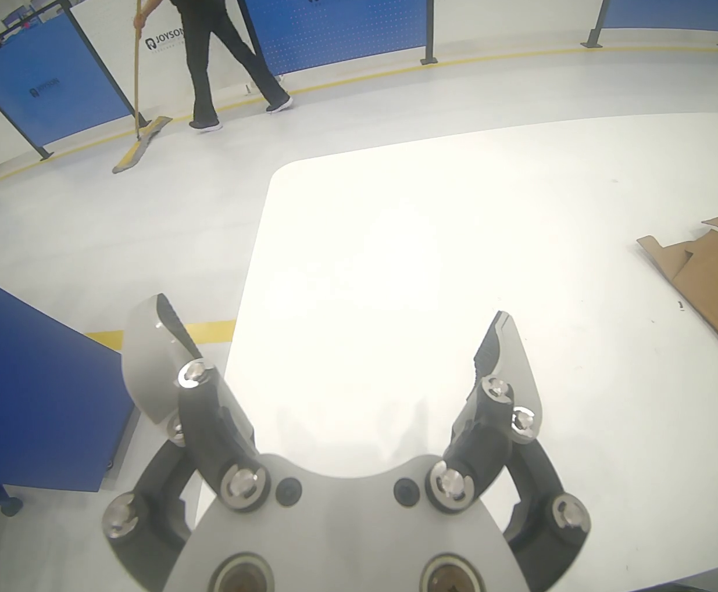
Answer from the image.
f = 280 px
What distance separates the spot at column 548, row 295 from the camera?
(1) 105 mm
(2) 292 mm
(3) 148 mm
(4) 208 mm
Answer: (2)
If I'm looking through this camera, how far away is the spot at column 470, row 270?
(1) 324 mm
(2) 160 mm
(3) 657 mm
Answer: (1)
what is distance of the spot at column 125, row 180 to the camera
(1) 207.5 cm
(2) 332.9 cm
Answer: (1)
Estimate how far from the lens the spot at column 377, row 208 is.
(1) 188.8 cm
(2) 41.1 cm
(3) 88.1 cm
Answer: (2)
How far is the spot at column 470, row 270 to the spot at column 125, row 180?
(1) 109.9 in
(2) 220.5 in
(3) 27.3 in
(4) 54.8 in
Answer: (1)
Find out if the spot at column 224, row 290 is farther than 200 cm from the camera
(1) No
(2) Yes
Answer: (1)
